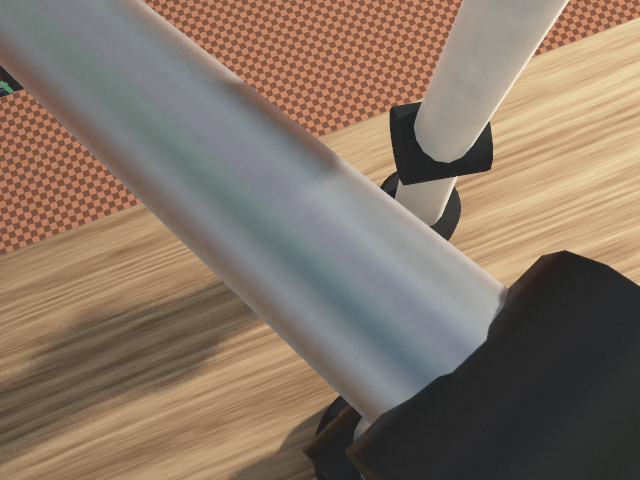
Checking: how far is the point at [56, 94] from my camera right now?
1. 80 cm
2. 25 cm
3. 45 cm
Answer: 3
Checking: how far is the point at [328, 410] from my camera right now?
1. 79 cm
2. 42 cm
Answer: 1
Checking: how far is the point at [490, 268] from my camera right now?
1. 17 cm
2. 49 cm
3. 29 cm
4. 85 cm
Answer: 4
